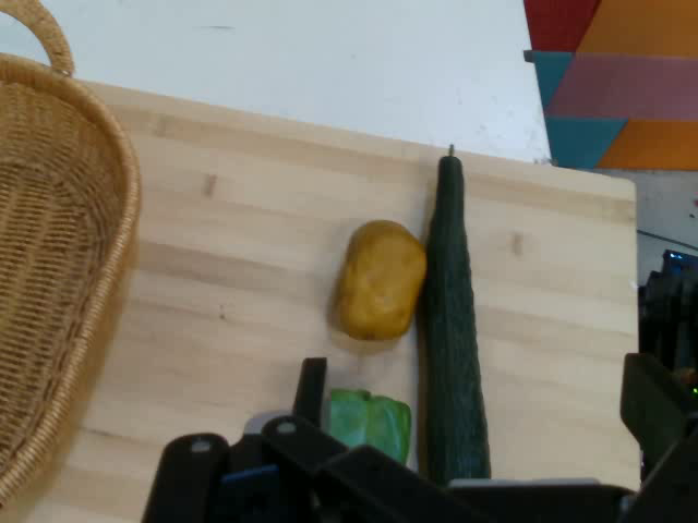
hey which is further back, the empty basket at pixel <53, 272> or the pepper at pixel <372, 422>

empty basket

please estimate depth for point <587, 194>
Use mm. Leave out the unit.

533

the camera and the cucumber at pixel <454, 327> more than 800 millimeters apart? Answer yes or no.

no

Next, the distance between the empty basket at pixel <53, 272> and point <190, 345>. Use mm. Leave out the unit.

112

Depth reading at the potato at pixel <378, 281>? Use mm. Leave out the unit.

437

